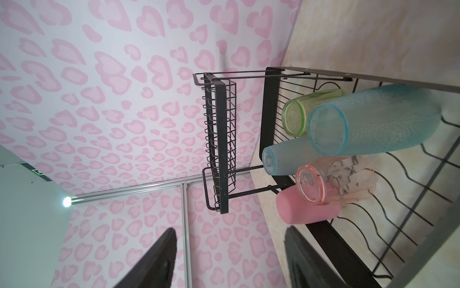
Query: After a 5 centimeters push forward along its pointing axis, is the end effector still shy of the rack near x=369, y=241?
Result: Yes.
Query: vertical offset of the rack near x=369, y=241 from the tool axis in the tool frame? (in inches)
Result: Down 6.7 inches.
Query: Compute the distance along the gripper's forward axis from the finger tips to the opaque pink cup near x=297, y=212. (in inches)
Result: 6.2 inches.
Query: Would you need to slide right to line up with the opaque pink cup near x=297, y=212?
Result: Yes.
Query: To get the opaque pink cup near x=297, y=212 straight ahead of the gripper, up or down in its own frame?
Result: Down.
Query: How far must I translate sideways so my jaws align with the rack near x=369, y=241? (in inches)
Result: Right 9.3 inches.
